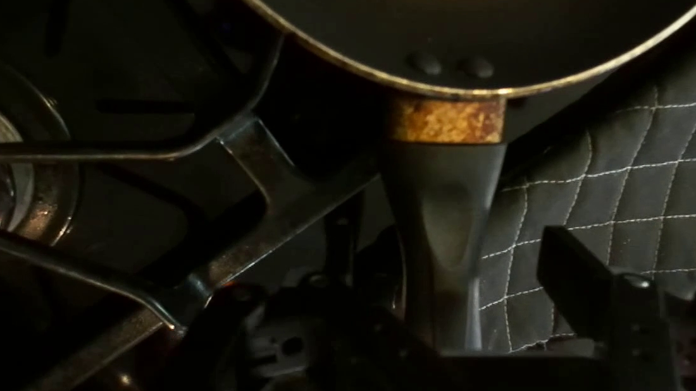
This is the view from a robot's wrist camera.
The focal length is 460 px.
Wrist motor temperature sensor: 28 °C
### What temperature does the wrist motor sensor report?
The wrist motor sensor reports a temperature of 28 °C.

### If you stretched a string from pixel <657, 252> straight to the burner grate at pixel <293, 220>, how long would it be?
Measured point to point, pixel <657, 252> and the burner grate at pixel <293, 220> are 217 mm apart.

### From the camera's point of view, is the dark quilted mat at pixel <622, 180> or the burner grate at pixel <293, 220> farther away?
From the camera's viewpoint, the farther of the burner grate at pixel <293, 220> and the dark quilted mat at pixel <622, 180> is the dark quilted mat.

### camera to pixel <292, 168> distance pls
The distance from the camera to pixel <292, 168> is 201 mm.

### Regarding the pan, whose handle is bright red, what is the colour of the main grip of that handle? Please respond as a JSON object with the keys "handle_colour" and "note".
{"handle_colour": "black or dark grey", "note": "The main grip of the handle is not bright red; it is dark."}

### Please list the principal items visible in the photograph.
Pan, burner grate, stovetop, quilted fabric, gripper.

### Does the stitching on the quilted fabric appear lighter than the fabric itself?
Yes, it does.

